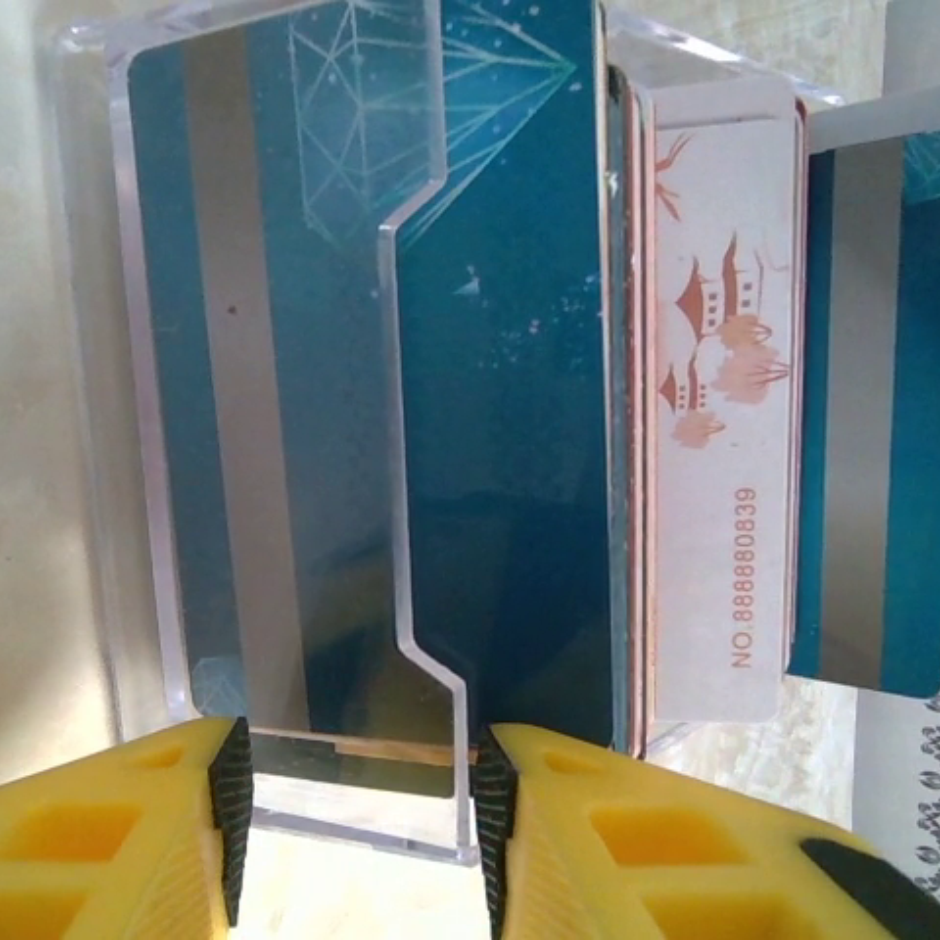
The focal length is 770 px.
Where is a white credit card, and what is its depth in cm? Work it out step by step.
Pixel: (727, 337)
Endpoints: (722, 720), (728, 125)
Span in pixels = sqrt((728 - 722)**2 + (720 - 125)**2) = 595 px
Physical span ~ 8.5 cm
Distance = focal length * physical span / span in pixels = 770 * 8.5 / 595 = 11.0 cm
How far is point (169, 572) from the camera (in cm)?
10.7
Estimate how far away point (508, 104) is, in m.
0.078
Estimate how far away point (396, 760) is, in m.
0.098
